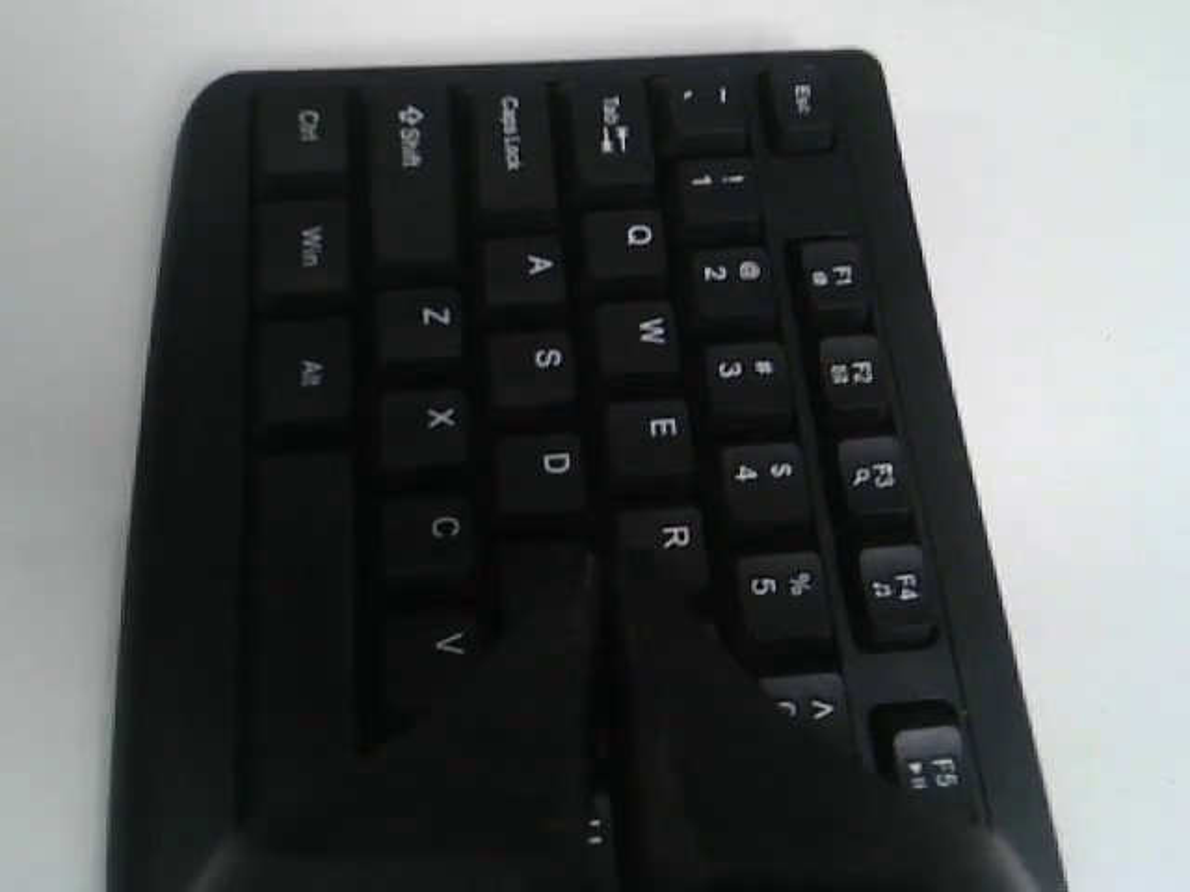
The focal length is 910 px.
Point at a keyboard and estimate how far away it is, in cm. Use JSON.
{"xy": [489, 314], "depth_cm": 16.2}
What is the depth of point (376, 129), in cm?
17.1
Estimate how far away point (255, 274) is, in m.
0.163
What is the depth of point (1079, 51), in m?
0.219
